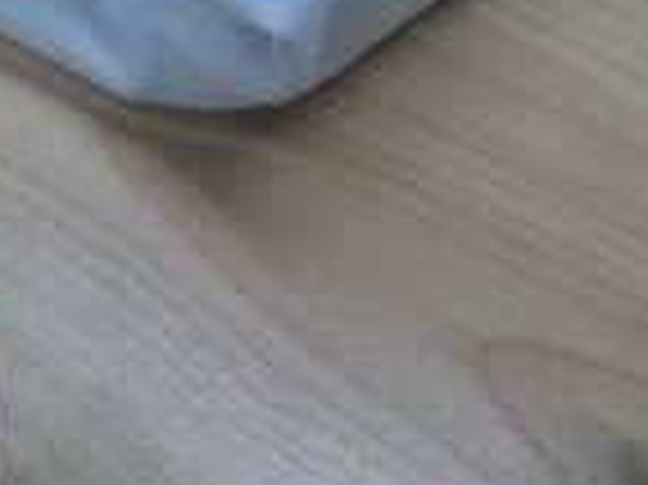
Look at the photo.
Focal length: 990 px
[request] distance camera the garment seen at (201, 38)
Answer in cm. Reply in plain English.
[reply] The depth is 11.7 cm.
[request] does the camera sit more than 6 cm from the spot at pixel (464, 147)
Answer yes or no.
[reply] Yes
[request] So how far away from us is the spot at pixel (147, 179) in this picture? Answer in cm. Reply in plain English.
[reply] Roughly 12.7 cm from the viewpoint.
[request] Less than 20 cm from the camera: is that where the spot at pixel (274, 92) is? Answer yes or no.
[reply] Yes
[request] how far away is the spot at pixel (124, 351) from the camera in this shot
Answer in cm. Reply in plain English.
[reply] It's 11.2 cm away.
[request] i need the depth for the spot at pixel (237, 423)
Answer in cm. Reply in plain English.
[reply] The camera is 10.8 cm from the spot at pixel (237, 423).
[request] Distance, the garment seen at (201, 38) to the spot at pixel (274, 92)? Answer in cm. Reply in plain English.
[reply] Close to 1.1 cm.
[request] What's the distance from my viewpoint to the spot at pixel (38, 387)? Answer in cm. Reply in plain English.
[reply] Around 10.9 cm.
